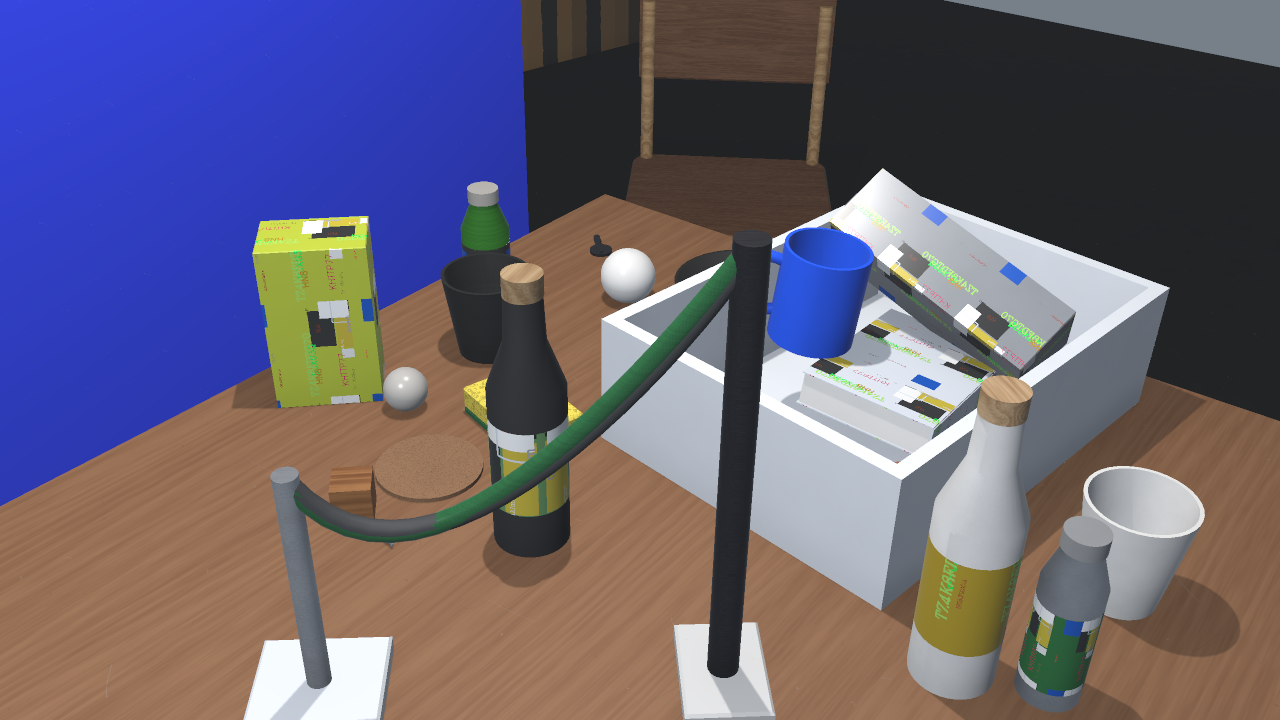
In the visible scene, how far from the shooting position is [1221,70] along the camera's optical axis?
4864mm

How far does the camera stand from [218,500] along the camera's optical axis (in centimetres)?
101.0

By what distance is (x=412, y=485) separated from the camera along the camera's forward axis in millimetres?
1024

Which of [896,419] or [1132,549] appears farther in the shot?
[896,419]

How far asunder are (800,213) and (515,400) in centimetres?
182.2

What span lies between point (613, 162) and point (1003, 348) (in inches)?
120.51

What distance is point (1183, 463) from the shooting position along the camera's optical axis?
1072mm

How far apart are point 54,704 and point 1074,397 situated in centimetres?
79.8

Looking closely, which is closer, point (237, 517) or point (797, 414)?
point (797, 414)

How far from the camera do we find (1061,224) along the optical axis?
366.0 cm

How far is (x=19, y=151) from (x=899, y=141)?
3476 millimetres

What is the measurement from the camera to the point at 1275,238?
11.816ft

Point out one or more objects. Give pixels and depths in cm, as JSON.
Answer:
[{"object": "ball", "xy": [628, 275], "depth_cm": 126.0}, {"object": "bottle", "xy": [1065, 617], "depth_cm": 78.9}]

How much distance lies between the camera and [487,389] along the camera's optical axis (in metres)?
0.899

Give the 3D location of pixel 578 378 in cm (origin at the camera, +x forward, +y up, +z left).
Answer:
(117.2, -1.7, 5.8)

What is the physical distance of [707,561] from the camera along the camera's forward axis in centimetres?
95.5

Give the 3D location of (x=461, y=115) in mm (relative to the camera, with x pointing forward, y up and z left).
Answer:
(1480, 291, 212)

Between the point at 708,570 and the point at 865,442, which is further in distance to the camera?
the point at 865,442
